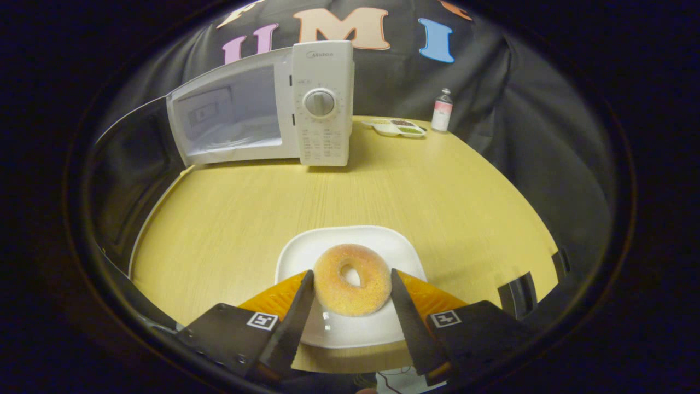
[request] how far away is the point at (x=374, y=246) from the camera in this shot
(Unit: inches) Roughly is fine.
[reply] 7 in
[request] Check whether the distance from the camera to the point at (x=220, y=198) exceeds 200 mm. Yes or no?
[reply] Yes
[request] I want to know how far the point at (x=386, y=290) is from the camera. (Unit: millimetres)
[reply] 122 mm
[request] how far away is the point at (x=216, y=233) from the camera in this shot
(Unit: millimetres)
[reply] 188 mm
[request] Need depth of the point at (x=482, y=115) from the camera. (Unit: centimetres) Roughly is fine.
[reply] 56 cm
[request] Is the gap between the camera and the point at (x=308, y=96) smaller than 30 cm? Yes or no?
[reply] Yes
